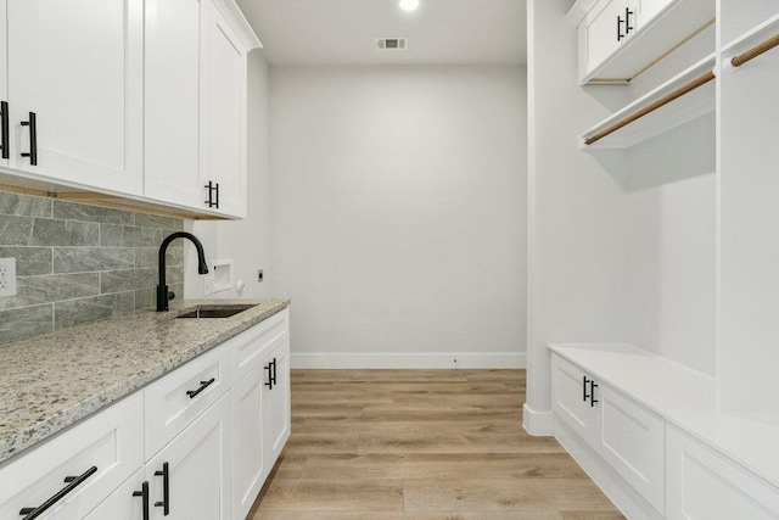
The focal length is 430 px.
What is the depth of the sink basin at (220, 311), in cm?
214.8
